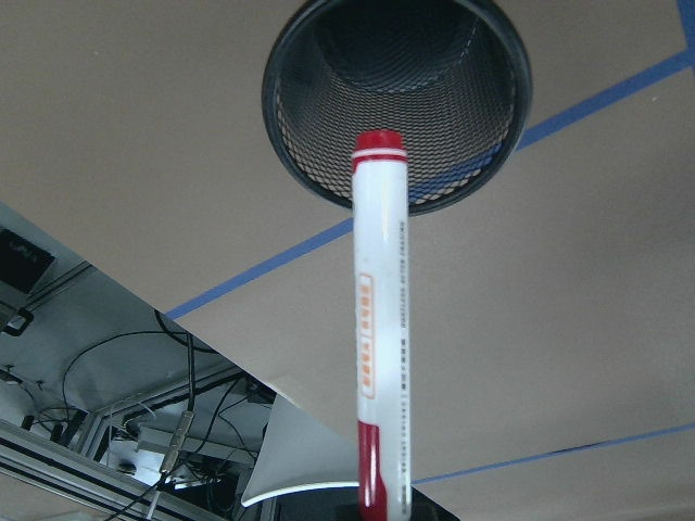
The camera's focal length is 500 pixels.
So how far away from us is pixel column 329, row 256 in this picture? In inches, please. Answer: ~14.8 in.
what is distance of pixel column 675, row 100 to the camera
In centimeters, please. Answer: ~26.6 cm.
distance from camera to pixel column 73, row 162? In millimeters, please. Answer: ~332 mm.
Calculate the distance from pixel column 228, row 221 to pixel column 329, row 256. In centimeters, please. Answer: ~7.7 cm.
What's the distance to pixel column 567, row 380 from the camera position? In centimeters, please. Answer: ~46.7 cm.
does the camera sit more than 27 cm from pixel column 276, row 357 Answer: Yes.
